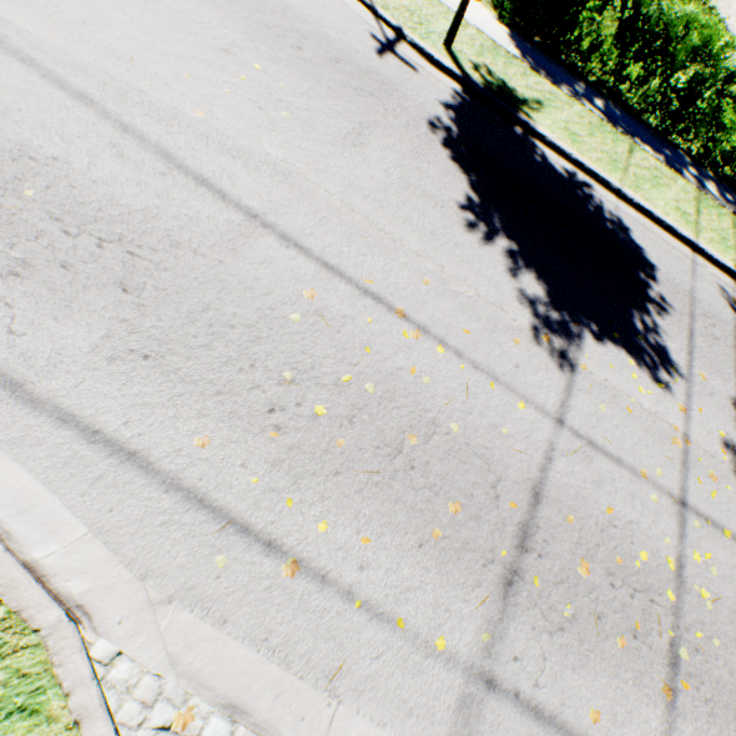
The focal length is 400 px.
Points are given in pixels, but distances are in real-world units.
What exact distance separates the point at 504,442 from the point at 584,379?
5.39 ft

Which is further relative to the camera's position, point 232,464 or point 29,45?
point 29,45

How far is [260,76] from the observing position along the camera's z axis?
18.5 feet

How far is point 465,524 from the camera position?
3.64 meters

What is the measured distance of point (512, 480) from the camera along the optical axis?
400 cm

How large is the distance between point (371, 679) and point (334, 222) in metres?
4.52

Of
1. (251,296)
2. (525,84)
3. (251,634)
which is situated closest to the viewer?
(251,634)

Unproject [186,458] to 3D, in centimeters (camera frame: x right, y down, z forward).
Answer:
(-144, 72, 319)

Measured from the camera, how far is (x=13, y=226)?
11.9 ft

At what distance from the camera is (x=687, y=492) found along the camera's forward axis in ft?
15.4

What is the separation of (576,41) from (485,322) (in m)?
7.96

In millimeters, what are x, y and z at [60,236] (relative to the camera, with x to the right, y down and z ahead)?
(-2783, -1187, 3733)

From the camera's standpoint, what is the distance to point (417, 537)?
11.3 feet

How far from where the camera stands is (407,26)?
24.5 feet

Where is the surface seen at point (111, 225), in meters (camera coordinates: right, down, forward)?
(-2.45, -1.36, 3.94)

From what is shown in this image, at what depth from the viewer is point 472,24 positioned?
27.8 ft

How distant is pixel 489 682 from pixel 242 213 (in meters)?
5.03

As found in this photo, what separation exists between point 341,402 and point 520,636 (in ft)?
8.46

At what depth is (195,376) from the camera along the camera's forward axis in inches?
138

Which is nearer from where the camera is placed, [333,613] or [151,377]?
[333,613]

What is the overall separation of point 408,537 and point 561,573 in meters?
1.60

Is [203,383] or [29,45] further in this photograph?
[29,45]

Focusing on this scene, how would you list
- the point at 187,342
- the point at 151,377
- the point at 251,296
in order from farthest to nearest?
the point at 251,296, the point at 187,342, the point at 151,377
